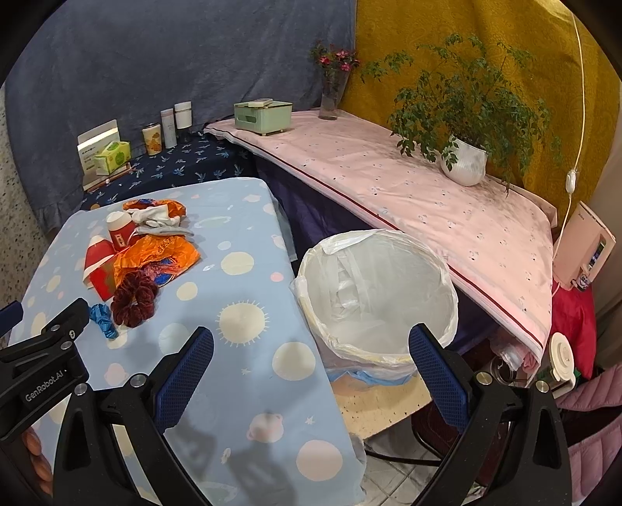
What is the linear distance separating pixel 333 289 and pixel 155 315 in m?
0.319

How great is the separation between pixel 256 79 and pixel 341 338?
3.894 feet

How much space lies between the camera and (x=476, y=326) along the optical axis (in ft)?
1.681

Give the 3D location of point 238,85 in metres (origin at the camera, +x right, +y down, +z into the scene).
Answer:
(-0.359, -0.849, 0.892)

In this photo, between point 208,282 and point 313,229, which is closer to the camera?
point 208,282

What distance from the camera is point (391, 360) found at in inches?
9.89

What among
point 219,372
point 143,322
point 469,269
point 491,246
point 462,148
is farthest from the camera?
point 462,148

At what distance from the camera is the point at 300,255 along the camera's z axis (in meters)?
0.984

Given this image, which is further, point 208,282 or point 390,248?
point 390,248

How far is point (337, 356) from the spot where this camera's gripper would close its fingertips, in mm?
159

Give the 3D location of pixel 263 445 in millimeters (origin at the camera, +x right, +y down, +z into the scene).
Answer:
(-50, 186, 190)

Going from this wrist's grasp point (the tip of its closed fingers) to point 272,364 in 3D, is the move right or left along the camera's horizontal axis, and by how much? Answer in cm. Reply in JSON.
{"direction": "left", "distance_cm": 4.7}

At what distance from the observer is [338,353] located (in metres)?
0.259

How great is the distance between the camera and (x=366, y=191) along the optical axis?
49.4cm

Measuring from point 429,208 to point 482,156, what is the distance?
323 mm

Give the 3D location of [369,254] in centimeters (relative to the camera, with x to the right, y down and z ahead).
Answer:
(10.6, -1.3, 44.3)

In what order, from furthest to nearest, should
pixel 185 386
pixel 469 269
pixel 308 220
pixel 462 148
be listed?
pixel 308 220 → pixel 462 148 → pixel 469 269 → pixel 185 386

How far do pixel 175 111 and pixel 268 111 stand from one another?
51.4cm

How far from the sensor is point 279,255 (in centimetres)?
38.8

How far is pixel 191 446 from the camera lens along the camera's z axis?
174 mm

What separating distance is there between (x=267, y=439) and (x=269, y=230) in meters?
0.339

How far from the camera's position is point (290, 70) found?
95.0 cm

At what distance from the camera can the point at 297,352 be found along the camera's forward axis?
0.890ft

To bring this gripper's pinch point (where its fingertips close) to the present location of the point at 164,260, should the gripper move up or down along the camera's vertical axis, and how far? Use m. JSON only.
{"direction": "up", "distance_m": 0.039}

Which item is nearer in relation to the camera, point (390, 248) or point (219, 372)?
point (219, 372)

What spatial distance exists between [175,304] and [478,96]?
2.766 feet

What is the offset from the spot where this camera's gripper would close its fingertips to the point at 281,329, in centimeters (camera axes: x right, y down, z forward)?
(-4.0, 4.7, 16.3)
